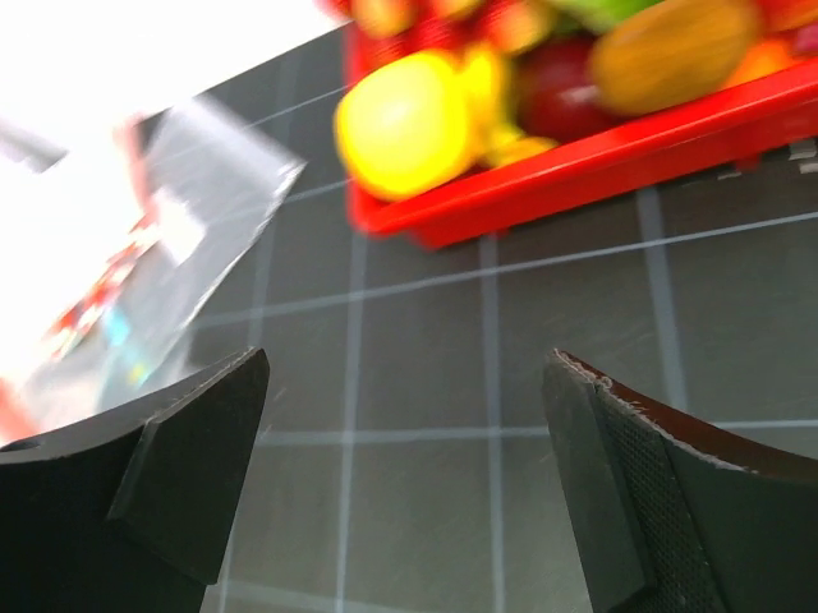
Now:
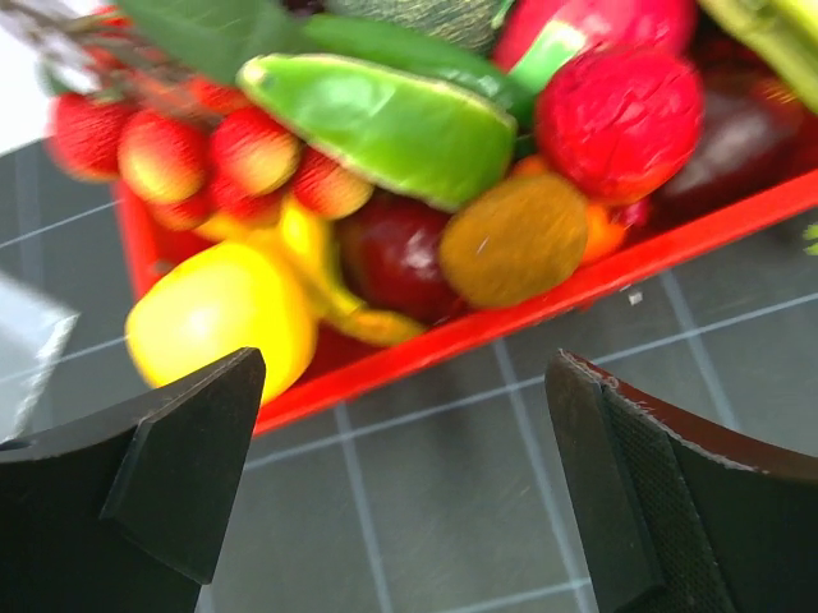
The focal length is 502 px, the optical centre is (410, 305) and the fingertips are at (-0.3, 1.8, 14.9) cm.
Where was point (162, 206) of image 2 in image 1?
[380, 40]
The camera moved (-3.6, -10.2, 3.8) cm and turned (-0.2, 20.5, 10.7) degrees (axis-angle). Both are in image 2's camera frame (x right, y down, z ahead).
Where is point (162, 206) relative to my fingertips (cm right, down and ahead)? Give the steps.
Same point in image 1: (380, 40)
Lens distortion: small
Corrected for the turn = (380, 40) rotated by (0.2, -20.5, -10.7) degrees = (131, 37)
Shift in y = 37 - 206 = -169 px
Pixels from centre = 37 - 305 = -268 px
Depth = (focal length × move down - pixels from centre × move ahead) / shift = (502 × (-10.2) - (-268) × 3.8) / (-169) = (-5120.4 - (-1018.4)) / (-169) = -4102 / (-169) = 24.3 cm
Right of the camera = (x - centre x) × depth / focal length = (162 - 410) × 24.3 / 502 = -12.0 cm
Down from the camera = (y - centre y) × depth / focal length = (206 - 305) × 24.3 / 502 = -4.8 cm
Offset = (right, down, depth) - fingertips = (-12.0, -4.8, 24.3) - (-0.3, 1.8, 14.9) = (-11.7, -6.6, 9.4) cm
Between the fingers? no
